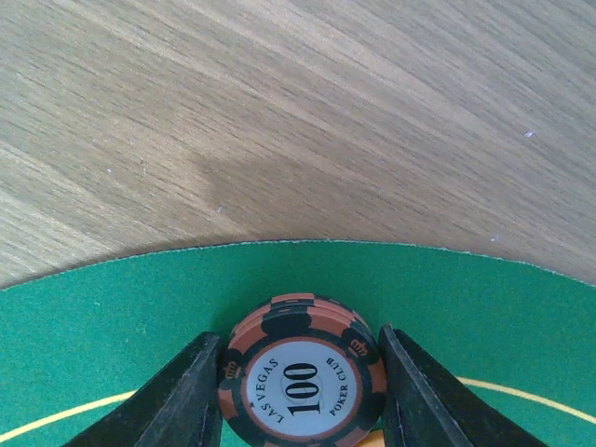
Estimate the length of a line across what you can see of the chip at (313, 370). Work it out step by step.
Physical size: about 3.8 cm
Endpoints: (219, 370), (384, 370)
Apparent size = 384 - 219 = 165 px
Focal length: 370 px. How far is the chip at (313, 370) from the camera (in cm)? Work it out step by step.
Depth = focal length * physical size / apparent size = 370 * 3.8 / 165 = 8.5 cm
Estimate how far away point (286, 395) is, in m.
0.084
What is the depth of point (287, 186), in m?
0.097
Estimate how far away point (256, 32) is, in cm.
9.3
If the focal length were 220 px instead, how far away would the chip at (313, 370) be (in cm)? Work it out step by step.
Depth = focal length * physical size / apparent size = 220 * 3.8 / 165 = 5.1 cm
